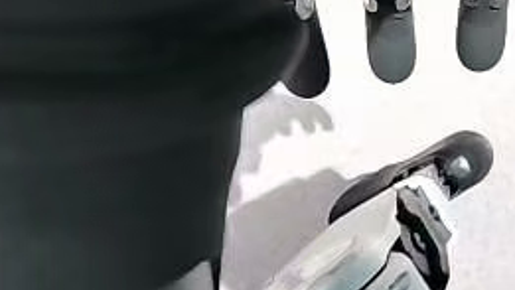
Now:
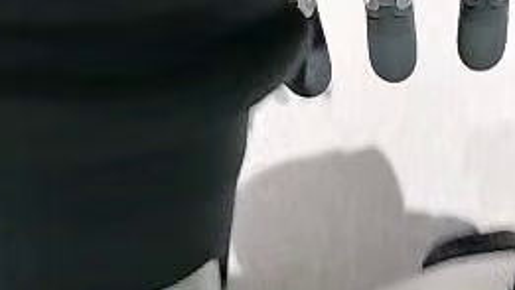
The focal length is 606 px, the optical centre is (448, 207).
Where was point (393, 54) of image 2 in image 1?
on the gripper
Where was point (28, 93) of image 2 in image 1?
on the gripper
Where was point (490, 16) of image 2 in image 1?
on the gripper
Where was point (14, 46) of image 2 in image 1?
on the gripper
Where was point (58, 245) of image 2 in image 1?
on the gripper
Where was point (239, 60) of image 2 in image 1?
on the gripper
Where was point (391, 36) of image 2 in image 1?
on the gripper
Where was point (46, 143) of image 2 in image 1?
on the gripper
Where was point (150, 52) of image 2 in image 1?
on the gripper
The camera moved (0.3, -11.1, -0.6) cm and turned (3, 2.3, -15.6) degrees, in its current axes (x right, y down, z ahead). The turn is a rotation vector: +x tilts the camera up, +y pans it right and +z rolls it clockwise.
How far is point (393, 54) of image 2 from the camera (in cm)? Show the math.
Match in image 1: it moves with the camera, so can't triangulate
Depth ~ 16.8 cm
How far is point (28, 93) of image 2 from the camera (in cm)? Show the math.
Match in image 1: it moves with the camera, so can't triangulate
Depth ~ 4.8 cm
